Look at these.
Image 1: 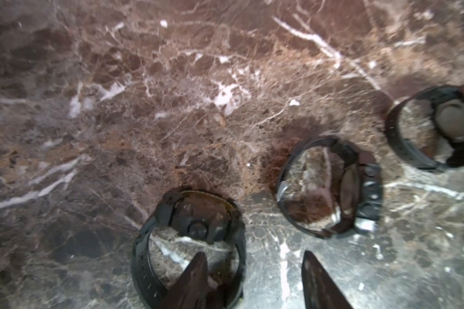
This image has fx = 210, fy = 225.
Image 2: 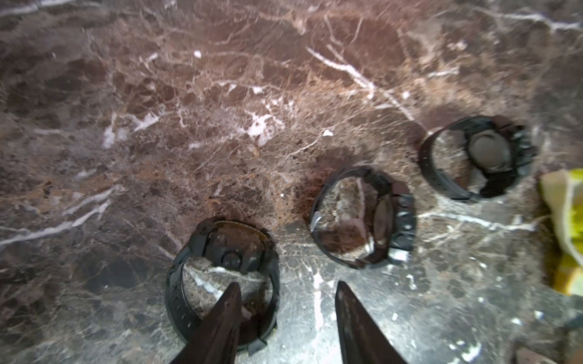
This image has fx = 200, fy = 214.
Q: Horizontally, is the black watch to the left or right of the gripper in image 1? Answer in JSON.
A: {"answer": "right"}
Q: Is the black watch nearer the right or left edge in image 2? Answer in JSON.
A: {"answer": "right"}
